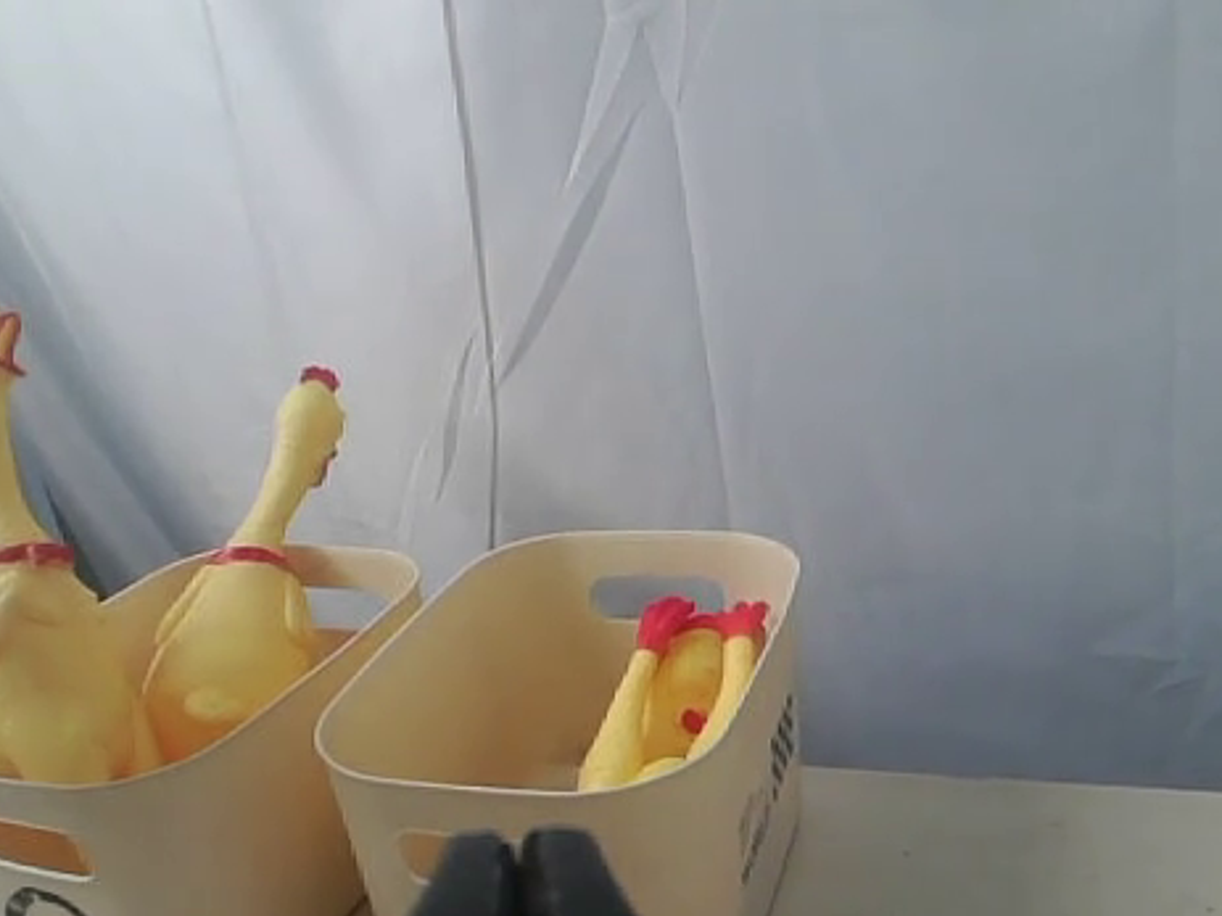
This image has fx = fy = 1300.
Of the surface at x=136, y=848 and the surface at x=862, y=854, the surface at x=136, y=848 is higher.
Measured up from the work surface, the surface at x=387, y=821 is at 13 cm.
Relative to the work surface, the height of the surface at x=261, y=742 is 14 cm.
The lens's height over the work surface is 40 cm.
